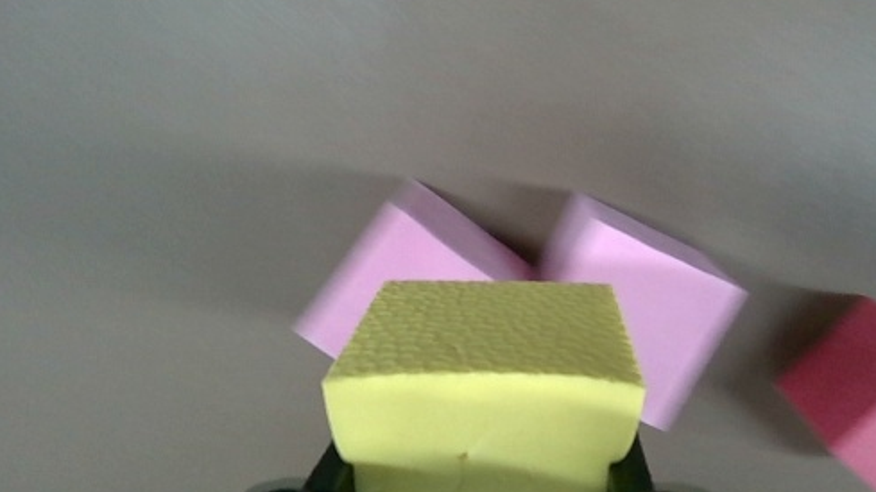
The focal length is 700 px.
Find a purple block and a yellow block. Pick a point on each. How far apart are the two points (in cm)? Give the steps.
Purple block: at (679, 301), depth ~ 25.4 cm
Yellow block: at (484, 399), depth ~ 12.8 cm
Offset across the image ~ 6.3 cm
Depth offset = 25.4 - 12.8 = 12.6 cm
Distance = sqrt(offset across the image**2 + depth offset**2) = sqrt(6.3**2 + 12.6**2) = 14.1 cm
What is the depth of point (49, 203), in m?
0.298
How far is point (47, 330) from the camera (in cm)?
30.9
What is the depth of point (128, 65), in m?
0.287
